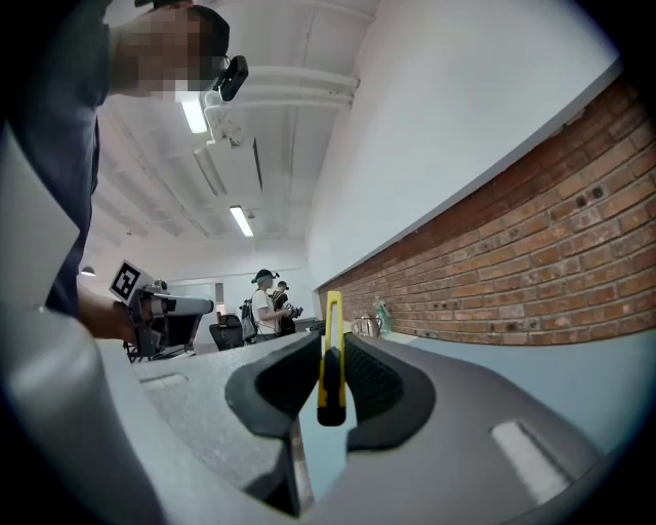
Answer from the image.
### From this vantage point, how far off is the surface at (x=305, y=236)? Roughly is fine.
Maybe 4.1 m.

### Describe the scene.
A gripper's dark jaws hold a yellow and black object above a pale surface in a white-ceilinged room. A person in dark clothing and a cap stands close by on the left, with other people further back. A brick wall runs along the right.

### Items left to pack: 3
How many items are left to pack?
3 items

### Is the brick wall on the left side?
No, the brick wall is on the right side.

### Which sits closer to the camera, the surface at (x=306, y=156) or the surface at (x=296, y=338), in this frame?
the surface at (x=296, y=338)

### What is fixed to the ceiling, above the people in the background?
It is a lit, long ceiling light.

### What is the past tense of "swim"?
Swam

